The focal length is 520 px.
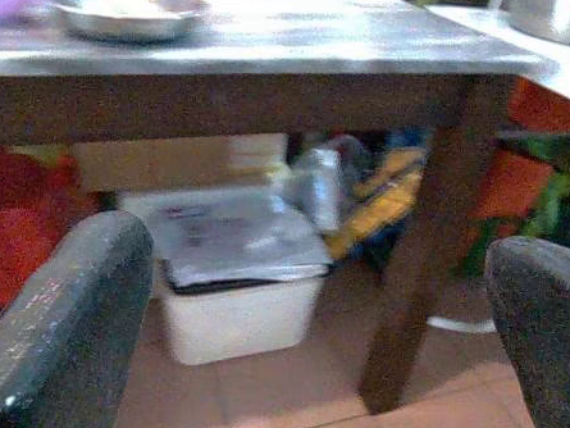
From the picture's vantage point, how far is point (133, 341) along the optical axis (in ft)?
0.302

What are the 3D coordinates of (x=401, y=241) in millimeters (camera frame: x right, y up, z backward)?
(190, -46, -857)

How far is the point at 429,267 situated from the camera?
827mm

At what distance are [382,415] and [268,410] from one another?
0.228 m

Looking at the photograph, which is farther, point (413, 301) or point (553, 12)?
point (413, 301)

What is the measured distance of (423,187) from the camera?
2.584ft

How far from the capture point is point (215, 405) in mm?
1014

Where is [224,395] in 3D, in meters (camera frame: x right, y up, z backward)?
(-0.121, -0.362, -1.036)

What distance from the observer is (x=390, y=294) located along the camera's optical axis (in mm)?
905

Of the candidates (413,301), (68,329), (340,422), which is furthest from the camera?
(340,422)

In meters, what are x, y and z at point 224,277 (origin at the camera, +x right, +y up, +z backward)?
(-0.111, -0.116, -0.948)

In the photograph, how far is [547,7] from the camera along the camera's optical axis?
73.8 cm

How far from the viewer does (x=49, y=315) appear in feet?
0.214

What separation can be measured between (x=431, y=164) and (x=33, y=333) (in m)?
0.743

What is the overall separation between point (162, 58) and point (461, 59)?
334 millimetres

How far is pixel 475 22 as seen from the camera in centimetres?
83.4

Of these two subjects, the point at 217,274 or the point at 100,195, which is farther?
the point at 100,195

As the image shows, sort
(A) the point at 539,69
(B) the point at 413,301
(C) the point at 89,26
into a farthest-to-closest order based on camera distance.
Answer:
(B) the point at 413,301 > (A) the point at 539,69 > (C) the point at 89,26

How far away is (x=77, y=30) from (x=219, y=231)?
594 millimetres

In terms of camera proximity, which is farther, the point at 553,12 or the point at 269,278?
the point at 269,278

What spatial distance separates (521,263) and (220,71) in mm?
449

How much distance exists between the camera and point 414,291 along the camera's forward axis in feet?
2.784

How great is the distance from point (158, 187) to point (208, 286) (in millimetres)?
274
